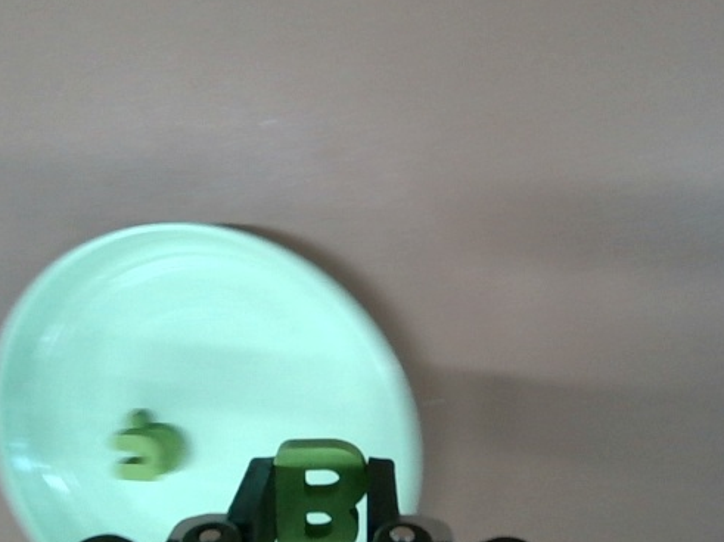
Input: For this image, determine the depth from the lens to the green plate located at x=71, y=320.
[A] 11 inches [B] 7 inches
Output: [A]
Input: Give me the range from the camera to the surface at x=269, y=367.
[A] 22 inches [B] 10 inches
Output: [B]
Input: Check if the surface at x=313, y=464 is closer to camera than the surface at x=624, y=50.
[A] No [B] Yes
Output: [B]
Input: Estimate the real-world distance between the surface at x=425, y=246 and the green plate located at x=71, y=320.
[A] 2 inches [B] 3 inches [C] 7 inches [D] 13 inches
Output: [C]
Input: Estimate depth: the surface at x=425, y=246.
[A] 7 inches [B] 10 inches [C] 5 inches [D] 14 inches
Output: [B]
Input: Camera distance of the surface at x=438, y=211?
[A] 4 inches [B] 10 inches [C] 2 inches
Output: [B]
